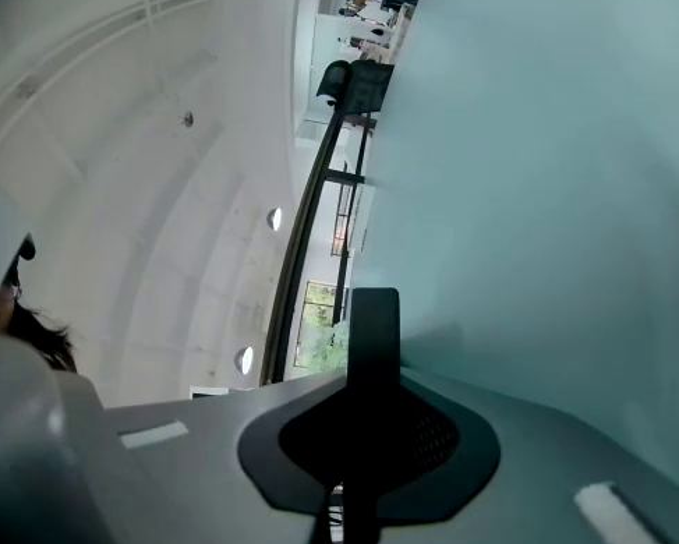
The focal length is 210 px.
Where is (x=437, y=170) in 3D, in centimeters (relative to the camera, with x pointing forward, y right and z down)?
(16.5, 8.7, -9.3)

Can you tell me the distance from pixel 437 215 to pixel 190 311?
4510 millimetres

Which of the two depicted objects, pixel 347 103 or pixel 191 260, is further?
pixel 191 260

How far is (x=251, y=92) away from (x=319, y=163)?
3372 millimetres

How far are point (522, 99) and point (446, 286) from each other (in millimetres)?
120

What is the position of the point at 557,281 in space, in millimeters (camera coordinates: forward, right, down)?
(47, 72, 4)

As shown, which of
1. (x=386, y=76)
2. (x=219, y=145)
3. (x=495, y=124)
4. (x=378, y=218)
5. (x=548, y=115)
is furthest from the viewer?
(x=219, y=145)

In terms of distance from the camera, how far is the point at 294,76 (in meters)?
2.508

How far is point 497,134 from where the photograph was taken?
8.5cm

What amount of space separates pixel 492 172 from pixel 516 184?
2.4cm

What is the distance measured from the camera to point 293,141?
371.4 cm

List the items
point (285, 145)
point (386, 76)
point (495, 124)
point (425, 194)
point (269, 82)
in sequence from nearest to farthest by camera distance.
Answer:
point (495, 124), point (425, 194), point (386, 76), point (269, 82), point (285, 145)

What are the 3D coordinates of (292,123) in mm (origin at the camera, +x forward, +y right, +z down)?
(3317, -943, -2637)

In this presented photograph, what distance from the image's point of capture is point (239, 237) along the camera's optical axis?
187.06 inches

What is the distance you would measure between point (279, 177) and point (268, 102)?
1.855m

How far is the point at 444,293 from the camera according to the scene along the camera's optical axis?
125mm

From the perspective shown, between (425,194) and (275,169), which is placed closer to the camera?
(425,194)

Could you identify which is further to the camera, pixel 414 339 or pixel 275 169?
pixel 275 169

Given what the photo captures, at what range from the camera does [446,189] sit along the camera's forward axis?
0.143 metres

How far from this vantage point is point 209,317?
4.165 meters

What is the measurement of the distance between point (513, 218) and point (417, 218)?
0.422ft

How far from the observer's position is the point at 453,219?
126 millimetres

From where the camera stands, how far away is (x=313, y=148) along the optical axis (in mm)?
3873
